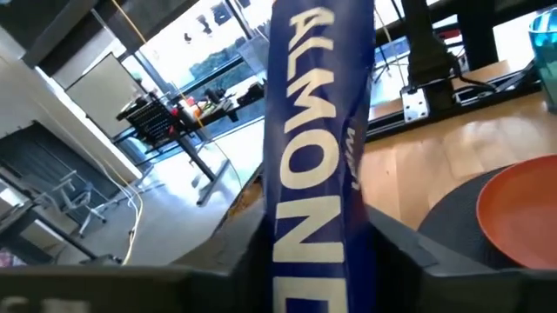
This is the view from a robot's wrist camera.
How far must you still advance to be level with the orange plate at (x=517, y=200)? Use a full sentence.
The orange plate at (x=517, y=200) lies ahead of the gripper tips, along the gripper axis, by 25.0 centimetres.

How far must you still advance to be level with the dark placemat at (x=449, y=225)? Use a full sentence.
The dark placemat at (x=449, y=225) lies ahead of the gripper tips, along the gripper axis, by 26.4 centimetres.

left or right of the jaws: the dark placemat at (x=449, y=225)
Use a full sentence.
Measured against the claw, the dark placemat at (x=449, y=225) lies right.

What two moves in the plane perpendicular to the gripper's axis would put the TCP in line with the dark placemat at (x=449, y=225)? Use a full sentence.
Aligning the claw with the dark placemat at (x=449, y=225) in the end effector's frame takes 24.1 centimetres right and 18.1 centimetres down.

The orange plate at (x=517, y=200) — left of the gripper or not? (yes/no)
No

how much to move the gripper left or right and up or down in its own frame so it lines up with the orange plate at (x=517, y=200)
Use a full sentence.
The sideways and vertical offset from the gripper's axis to the orange plate at (x=517, y=200) is 31.8 centimetres right and 13.1 centimetres down.

